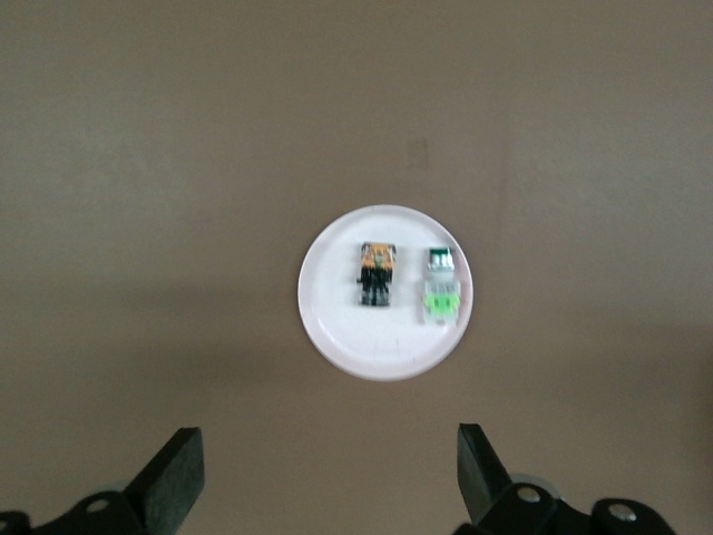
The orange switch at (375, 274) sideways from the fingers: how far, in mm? 26 mm to the right or so.
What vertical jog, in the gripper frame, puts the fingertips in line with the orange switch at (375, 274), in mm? The gripper should go 35 mm up.
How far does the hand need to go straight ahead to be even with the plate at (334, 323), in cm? Close to 30.7 cm.
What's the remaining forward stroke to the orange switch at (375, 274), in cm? It's 28.8 cm.
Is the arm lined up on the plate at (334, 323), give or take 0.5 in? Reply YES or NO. NO.
